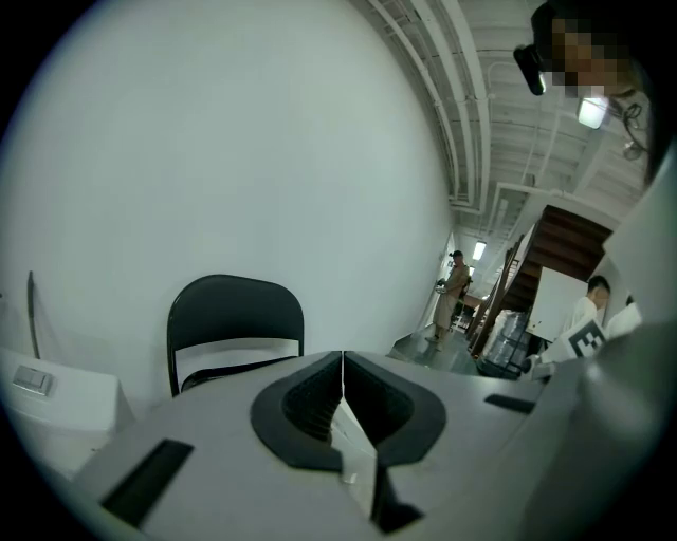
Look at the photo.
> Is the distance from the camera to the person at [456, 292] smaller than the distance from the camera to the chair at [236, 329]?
no
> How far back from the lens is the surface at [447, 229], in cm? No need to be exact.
The distance between the lens and the surface at [447, 229] is 236 centimetres.
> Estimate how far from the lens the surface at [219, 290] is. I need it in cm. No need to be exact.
From where the picture was taken, the surface at [219, 290] is about 38 centimetres away.
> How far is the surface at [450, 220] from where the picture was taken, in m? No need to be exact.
From the lens, the surface at [450, 220] is about 2.34 metres away.
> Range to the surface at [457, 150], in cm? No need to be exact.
The surface at [457, 150] sits 131 centimetres from the camera.
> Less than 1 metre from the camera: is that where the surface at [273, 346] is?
yes
